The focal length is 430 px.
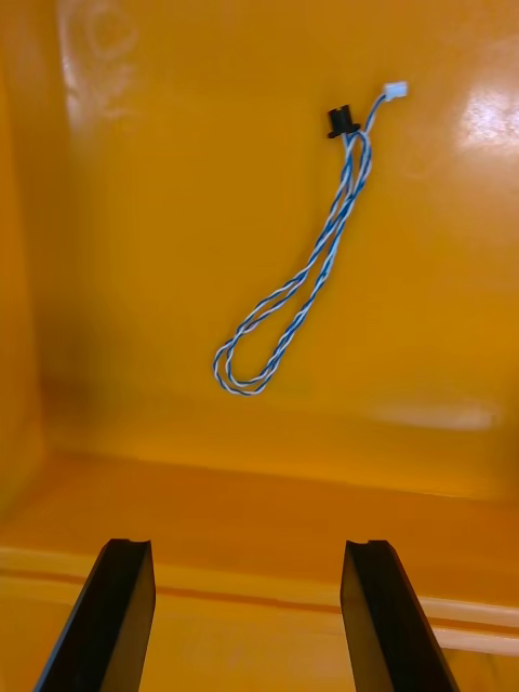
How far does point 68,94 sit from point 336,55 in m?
0.111

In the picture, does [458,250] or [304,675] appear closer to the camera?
[458,250]

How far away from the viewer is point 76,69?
173 millimetres

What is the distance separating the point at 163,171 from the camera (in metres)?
0.188

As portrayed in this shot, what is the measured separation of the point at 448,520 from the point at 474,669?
144mm

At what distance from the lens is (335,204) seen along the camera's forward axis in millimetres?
189

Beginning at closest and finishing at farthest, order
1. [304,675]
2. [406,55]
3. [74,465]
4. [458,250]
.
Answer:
[406,55] → [458,250] → [74,465] → [304,675]

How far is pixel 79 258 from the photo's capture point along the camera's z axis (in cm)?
20.7

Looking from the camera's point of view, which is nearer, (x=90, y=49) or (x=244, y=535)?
(x=90, y=49)

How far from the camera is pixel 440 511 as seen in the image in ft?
0.817

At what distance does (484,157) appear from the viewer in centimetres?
17.9

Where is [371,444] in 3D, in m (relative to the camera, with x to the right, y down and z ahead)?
(0.069, 0.057, 0.244)

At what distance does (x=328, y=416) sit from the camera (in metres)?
0.237

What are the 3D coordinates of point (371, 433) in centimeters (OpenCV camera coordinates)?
(6.8, 4.9, 24.1)

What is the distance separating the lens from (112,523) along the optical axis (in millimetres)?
218

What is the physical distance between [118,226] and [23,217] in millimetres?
45

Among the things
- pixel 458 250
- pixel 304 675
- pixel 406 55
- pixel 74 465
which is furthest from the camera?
pixel 304 675

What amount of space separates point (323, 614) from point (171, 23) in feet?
0.895

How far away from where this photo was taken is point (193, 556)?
20.8 cm

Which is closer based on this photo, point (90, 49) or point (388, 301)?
point (90, 49)

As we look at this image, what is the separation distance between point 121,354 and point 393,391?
0.481ft

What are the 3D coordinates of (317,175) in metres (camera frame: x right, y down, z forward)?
(0.029, -0.074, 0.186)
